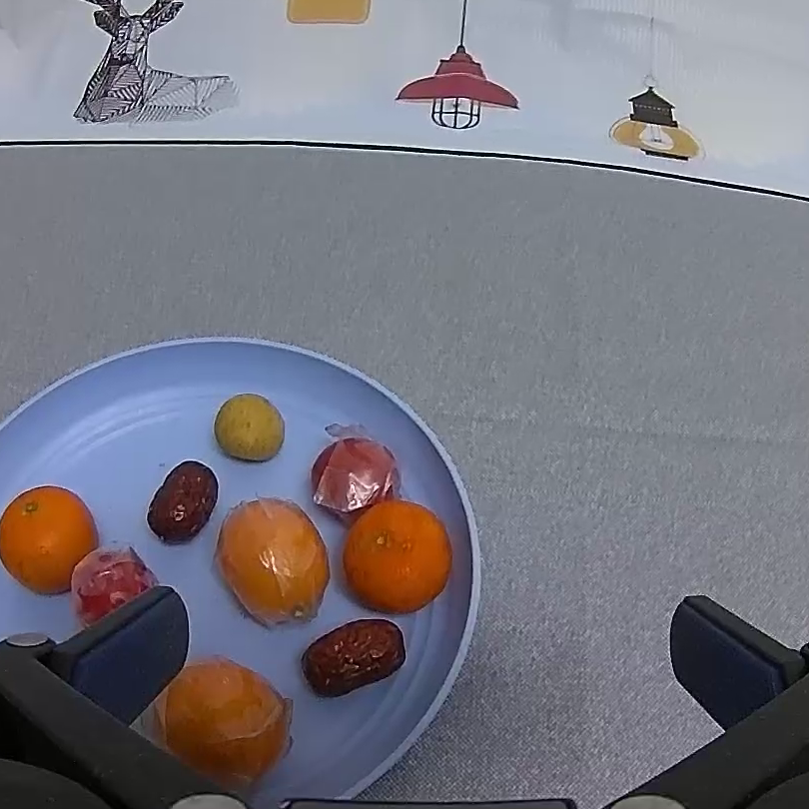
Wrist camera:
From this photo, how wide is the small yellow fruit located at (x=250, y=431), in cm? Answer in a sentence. A grasp on the small yellow fruit located at (x=250, y=431) requires a jaw opening of about 2.7 cm.
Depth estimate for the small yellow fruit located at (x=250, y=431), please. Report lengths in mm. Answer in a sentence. Looking through the camera, the small yellow fruit located at (x=250, y=431) is about 279 mm away.
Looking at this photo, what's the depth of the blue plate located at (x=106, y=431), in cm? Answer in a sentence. The blue plate located at (x=106, y=431) lies at roughly 29.0 cm from the camera.
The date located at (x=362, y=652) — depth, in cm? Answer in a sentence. Relative to the camera, the date located at (x=362, y=652) sits at a depth of 22.6 cm.
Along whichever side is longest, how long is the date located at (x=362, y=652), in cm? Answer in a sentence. The longest visible dimension of the date located at (x=362, y=652) is 3.3 cm.
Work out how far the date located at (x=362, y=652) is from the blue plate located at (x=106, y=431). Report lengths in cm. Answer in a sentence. Measured point to point, the date located at (x=362, y=652) and the blue plate located at (x=106, y=431) are 14.5 cm apart.
